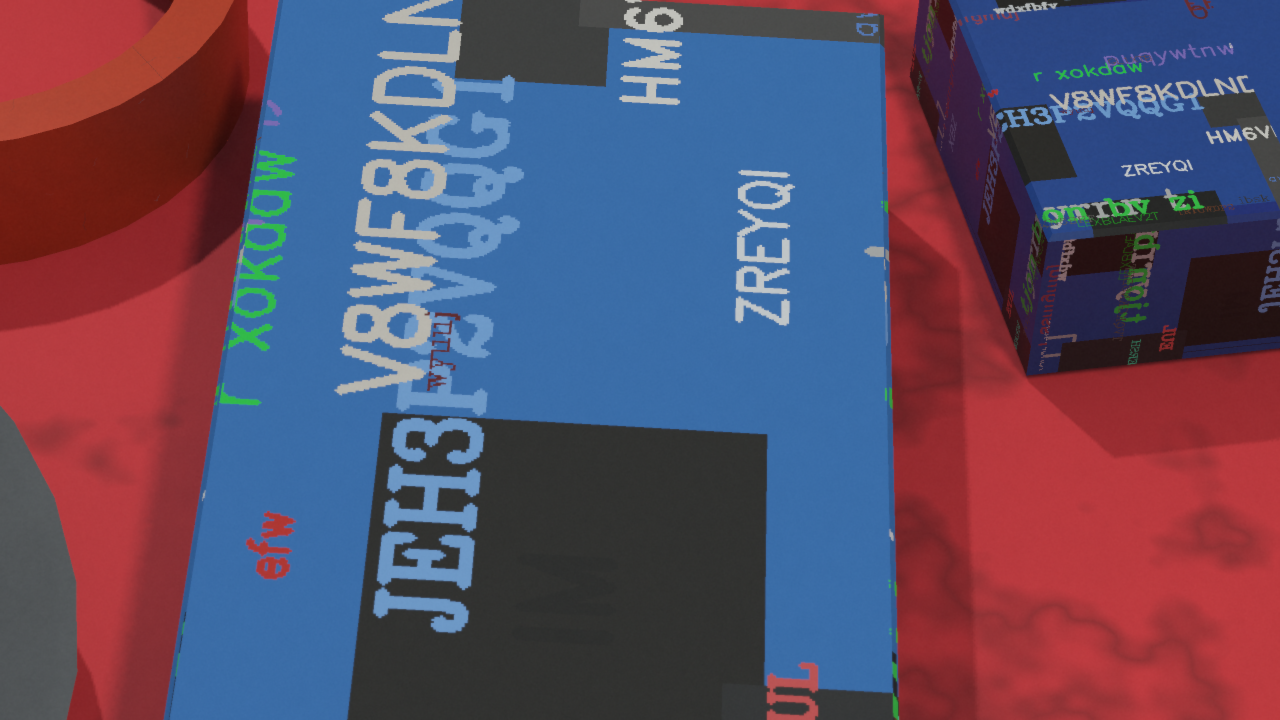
Prompt: Is point (557, 551) in excess of 100 cm from the lens?
Response: no

Prompt: please estimate depth for point (1102, 144)
(in cm) No need to be exact.
Response: The camera sees point (1102, 144) at a depth of 57 cm.

Prompt: What distance is point (115, 27) from the camera at in cm? No need to be exact.
Response: Point (115, 27) lies at roughly 62 cm from the camera.

Prompt: is point (902, 62) behind point (750, 447) depth-wise
Response: yes

